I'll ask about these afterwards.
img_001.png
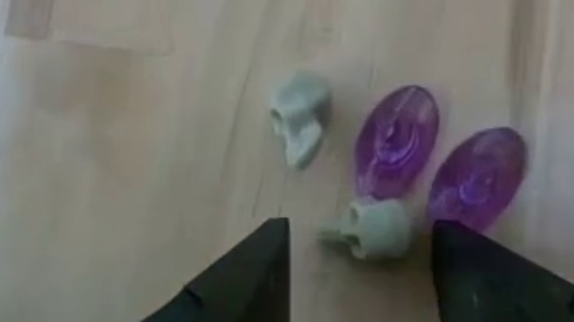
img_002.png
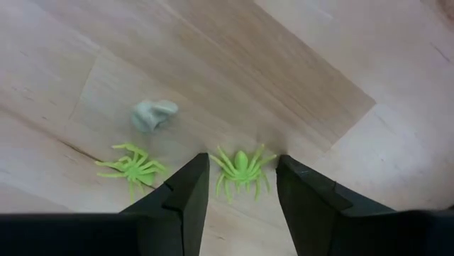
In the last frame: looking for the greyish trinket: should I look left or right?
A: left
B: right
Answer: A
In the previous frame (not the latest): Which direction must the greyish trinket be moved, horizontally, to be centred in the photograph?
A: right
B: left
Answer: B
